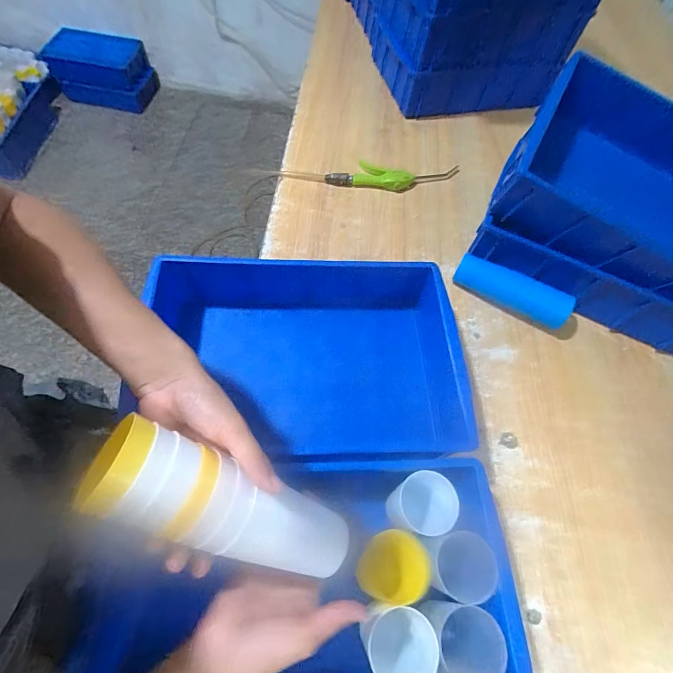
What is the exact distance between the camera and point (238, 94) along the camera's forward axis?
6.131ft

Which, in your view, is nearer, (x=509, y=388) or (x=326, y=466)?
(x=326, y=466)

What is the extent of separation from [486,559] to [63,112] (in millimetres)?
2330

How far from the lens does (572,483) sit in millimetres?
527

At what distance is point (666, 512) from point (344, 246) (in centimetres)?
62.4

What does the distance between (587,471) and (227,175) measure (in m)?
1.750

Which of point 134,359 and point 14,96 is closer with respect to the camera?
point 134,359

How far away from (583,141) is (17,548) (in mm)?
845

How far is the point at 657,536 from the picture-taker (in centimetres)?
50.1

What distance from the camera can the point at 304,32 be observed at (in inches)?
64.58

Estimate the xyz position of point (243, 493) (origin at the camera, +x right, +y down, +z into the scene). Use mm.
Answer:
(-68, 114, 272)

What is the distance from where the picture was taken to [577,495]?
0.519 metres

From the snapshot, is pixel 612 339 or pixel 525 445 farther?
pixel 612 339

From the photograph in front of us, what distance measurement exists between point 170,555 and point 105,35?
224.7 centimetres

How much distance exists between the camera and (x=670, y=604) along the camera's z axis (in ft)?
1.513

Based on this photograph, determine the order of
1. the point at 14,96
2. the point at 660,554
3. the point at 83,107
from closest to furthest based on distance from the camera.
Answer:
the point at 660,554, the point at 14,96, the point at 83,107

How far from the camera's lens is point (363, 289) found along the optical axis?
1.929 ft

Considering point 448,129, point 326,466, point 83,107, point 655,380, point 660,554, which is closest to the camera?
point 326,466

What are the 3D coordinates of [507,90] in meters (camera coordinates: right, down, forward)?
(0.406, -0.587, 0.892)

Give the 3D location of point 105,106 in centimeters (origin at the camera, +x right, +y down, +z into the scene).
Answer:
(-110.9, -110.7, 180.0)

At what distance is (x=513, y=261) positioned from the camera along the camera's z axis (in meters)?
0.636

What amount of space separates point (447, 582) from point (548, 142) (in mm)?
664

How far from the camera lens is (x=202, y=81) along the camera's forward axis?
187.3 centimetres
